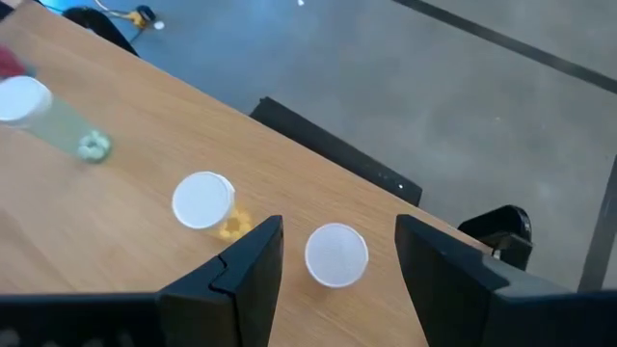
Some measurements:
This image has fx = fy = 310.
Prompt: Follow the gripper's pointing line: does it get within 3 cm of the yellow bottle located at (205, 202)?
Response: no

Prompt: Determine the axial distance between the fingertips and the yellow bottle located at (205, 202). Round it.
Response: 3 cm

